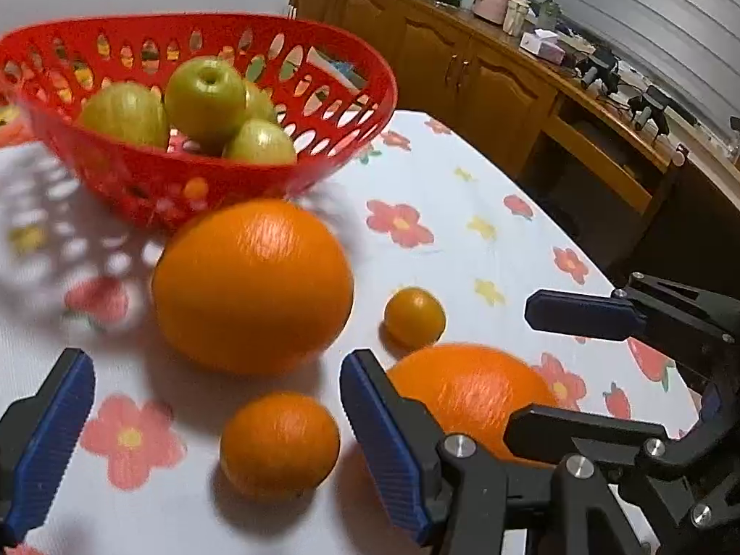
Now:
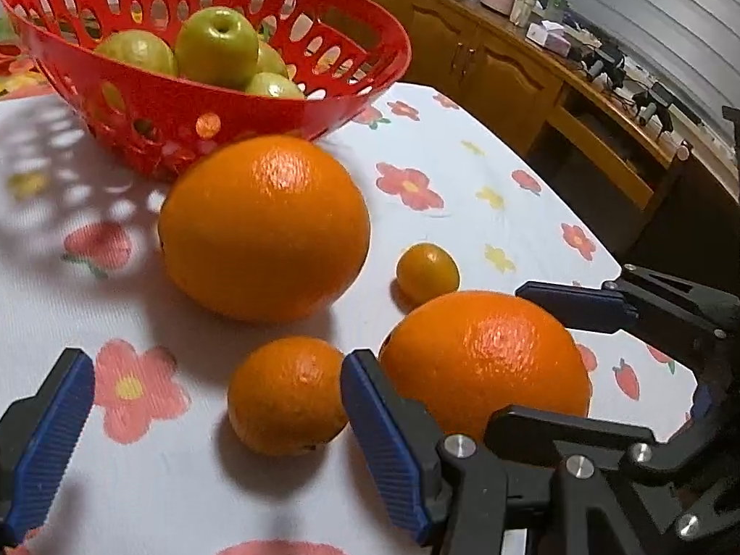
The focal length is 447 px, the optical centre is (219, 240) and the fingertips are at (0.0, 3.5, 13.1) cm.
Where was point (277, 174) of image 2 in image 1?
[261, 243]
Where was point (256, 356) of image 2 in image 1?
[245, 413]
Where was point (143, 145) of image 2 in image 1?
[136, 204]
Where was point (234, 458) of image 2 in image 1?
[228, 502]
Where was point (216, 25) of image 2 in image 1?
[204, 77]
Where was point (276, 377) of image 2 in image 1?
[262, 433]
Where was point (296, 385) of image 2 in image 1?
[281, 442]
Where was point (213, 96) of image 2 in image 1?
[200, 165]
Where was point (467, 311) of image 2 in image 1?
[444, 367]
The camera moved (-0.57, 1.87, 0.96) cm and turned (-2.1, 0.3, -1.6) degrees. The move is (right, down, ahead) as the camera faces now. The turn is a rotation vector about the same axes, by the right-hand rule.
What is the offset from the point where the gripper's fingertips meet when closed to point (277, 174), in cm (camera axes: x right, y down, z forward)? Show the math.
In image 1: (261, 243)
Lens distortion: small
With the camera's turn undone = (261, 243) rotated by (2.1, -0.3, 1.6) degrees = (259, 228)
Disparity in y = 228 - 174 = 54 px
Pixels from centre = 228 - 240 = -12 px
Depth = (focal length * move down - pixels from centre * move ahead) / disparity = (447 * 1.87 - (-12) * 0.96) / 54 = (835.89 - (-11.52)) / 54 = 847.41 / 54 = 15.7 cm
Right of the camera = (x - centre x) * depth / focal length = (277 - 219) * 15.7 / 447 = 2.0 cm
Down from the camera = (y - centre y) * depth / focal length = (174 - 240) * 15.7 / 447 = -2.3 cm
From the fingertips = (right, down, depth) - fingertips = (2.0, -2.3, 15.7) - (0.0, 3.5, 13.1) = (2.0, -5.8, 2.6) cm
Between the fingers? no
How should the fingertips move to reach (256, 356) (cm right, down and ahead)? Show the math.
In image 1: (245, 413)
Lens distortion: too large to triangulate
Estimated depth ~ 14.7 cm
Right of the camera = (x - centre x) * depth / focal length = (256 - 219) * 14.7 / 447 = 1.2 cm
Down from the camera = (y - centre y) * depth / focal length = (356 - 240) * 14.7 / 447 = 3.8 cm
From the fingertips = (right, down, depth) - fingertips = (1.2, 3.8, 14.7) - (0.0, 3.5, 13.1) = (1.2, 0.3, 1.6) cm
Between the fingers? maybe
